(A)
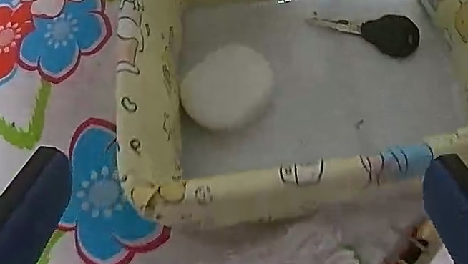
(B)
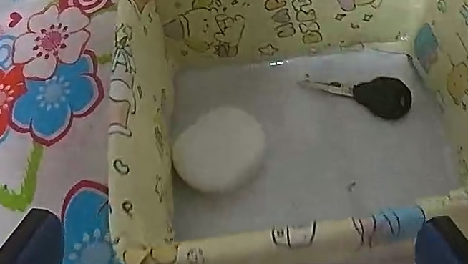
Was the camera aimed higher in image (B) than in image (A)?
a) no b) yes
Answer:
b) yes
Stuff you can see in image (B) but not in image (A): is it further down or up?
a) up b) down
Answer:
a) up
